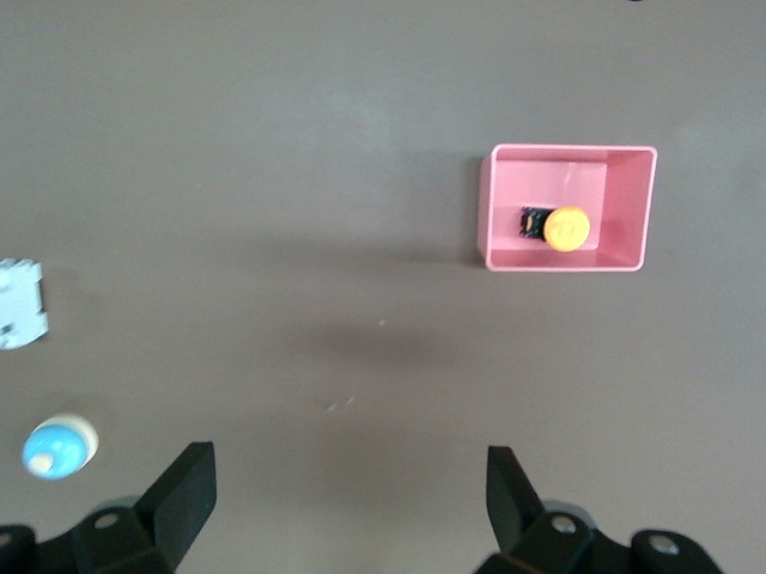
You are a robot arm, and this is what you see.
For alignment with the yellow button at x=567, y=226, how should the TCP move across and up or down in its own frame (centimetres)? 16.9 cm to the right, 8.6 cm up.
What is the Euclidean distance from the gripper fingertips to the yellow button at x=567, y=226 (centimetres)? 30.7 cm.
